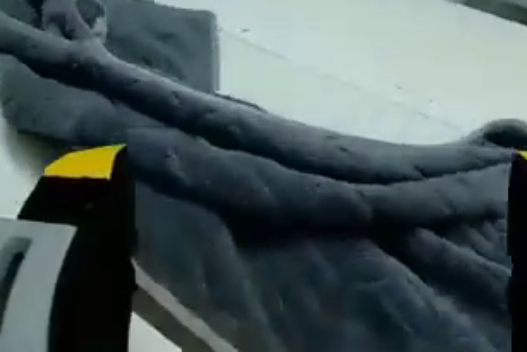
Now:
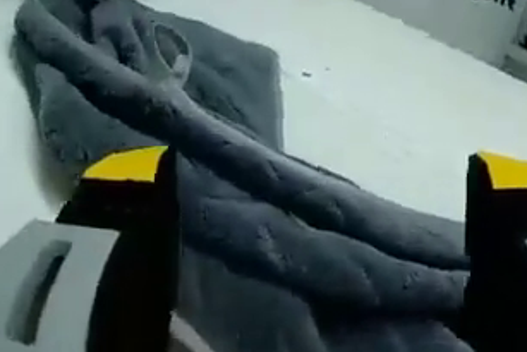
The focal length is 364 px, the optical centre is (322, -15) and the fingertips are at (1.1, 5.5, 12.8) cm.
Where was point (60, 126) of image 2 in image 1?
[14, 94]
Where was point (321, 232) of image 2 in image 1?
[226, 151]
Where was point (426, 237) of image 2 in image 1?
[339, 153]
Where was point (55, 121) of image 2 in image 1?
[10, 92]
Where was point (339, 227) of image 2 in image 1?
[244, 146]
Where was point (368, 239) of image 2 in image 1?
[271, 155]
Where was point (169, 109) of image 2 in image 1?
[92, 63]
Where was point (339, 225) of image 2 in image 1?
[244, 144]
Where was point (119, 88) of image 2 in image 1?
[56, 57]
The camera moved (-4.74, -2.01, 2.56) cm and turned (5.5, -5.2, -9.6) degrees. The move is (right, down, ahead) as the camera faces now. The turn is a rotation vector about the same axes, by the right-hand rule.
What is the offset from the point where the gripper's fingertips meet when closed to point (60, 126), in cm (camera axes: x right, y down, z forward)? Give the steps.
Match in image 1: (14, 94)
Lens distortion: too large to triangulate
Estimated depth ≈ 13.5 cm
Right of the camera ≈ -12.9 cm
Down from the camera ≈ 6.9 cm
Offset = (right, down, depth) - fingertips = (-12.9, 6.9, 13.5) - (1.1, 5.5, 12.8) = (-14.0, 1.4, 0.7) cm
Between the fingers? no
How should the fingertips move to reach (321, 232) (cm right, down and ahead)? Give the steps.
Match in image 1: (226, 151)
Lens distortion: too large to triangulate
Estimated depth ≈ 13.7 cm
Right of the camera ≈ 0.0 cm
Down from the camera ≈ 11.2 cm
Offset = (right, down, depth) - fingertips = (0.0, 11.2, 13.7) - (1.1, 5.5, 12.8) = (-1.1, 5.7, 0.9) cm
Between the fingers? no
